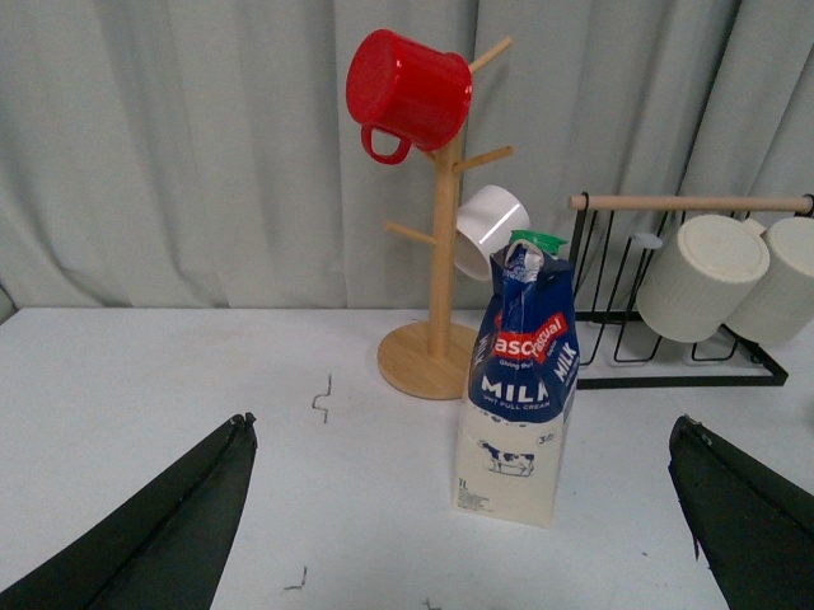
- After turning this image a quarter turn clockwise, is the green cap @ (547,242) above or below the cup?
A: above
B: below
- B
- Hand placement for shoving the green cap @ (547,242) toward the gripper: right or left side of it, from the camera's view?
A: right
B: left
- A
